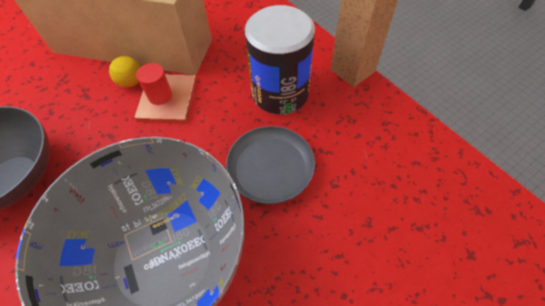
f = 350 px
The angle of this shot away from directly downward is 31°.
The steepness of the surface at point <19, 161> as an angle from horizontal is 2°.
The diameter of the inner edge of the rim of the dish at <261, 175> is 10 centimeters.
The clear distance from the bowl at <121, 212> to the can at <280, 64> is 12 centimeters.
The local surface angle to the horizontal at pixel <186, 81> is 0°.
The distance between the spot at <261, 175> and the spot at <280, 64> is 12 centimeters.
